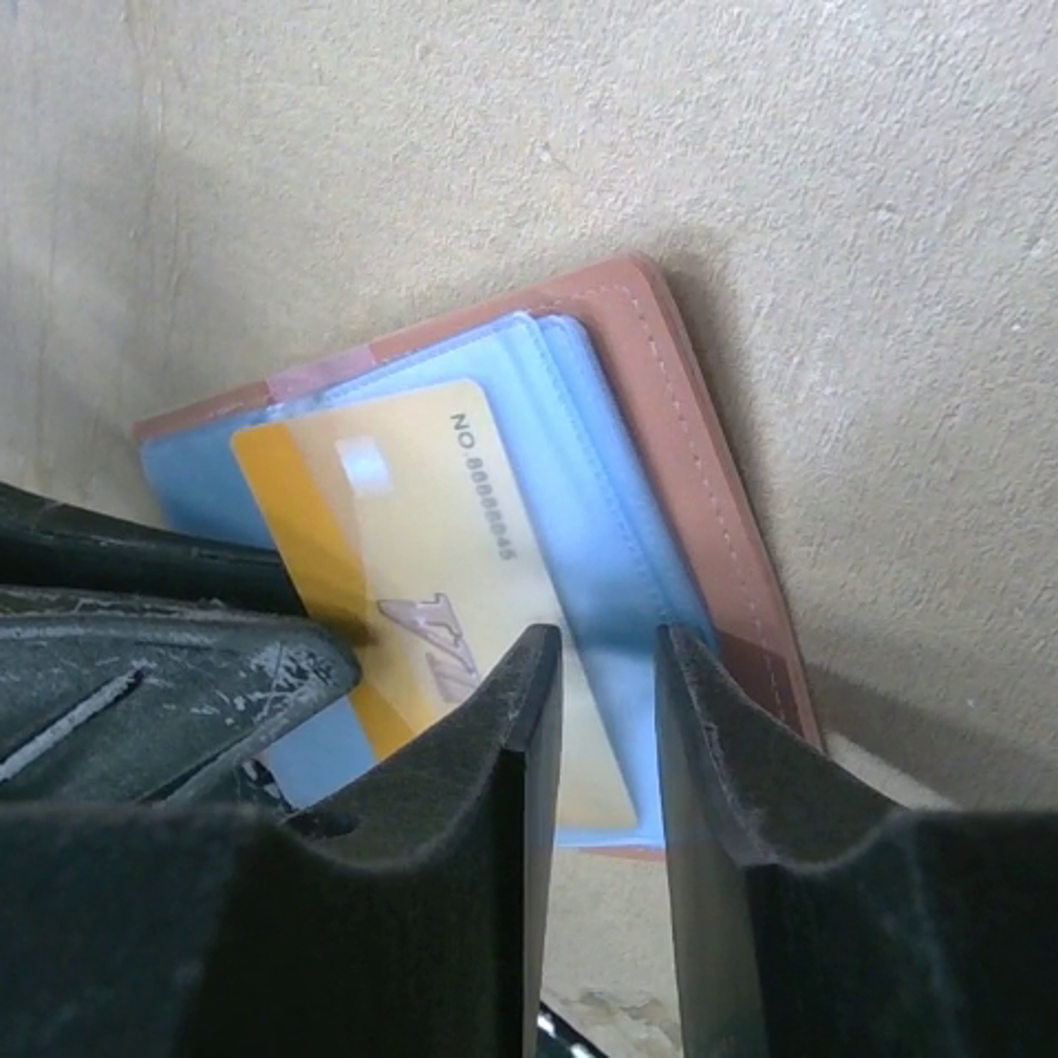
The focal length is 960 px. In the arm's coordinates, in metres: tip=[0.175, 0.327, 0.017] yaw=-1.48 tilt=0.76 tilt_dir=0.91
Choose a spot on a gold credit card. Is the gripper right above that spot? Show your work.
Gold credit card: at (384, 483)
Going straight down, the gripper lands at: (618, 635)
Gap right in the picture ≈ -0.038 m
Gap up in the picture ≈ 0.021 m
Picture right, in the arm's axes = (cos(yaw), sin(yaw)) = (cos(-1.48), sin(-1.48)) = (0.091, -0.996)
Picture up, in the arm's axes = (-sin(yaw), cos(yaw)) = (0.996, 0.091)
Move = gap right · picture right + gap up · picture up = -0.038 · (0.091, -0.996) + 0.021 · (0.996, 0.091) = (0.017, 0.040) m
New position = tip + move = (0.175, 0.327) + (0.017, 0.040) = (0.192, 0.367) m
Length of the move = √(0.017² + 0.040²) = 0.043 m
Lined up (within 0.02 m)? 0.043 ≥ 0.02, so no
